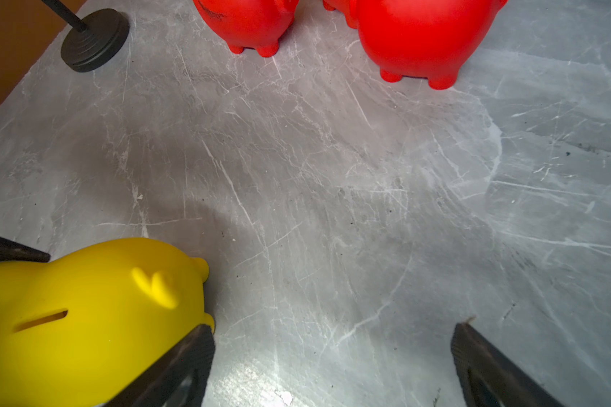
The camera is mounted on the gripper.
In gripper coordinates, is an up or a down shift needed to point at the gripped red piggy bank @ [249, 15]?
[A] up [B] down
A
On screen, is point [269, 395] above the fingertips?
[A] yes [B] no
B
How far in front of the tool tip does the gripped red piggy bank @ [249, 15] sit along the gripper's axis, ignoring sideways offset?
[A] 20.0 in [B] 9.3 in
B
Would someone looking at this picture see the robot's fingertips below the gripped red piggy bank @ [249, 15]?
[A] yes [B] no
A
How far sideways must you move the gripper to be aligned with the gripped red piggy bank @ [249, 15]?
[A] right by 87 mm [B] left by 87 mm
B
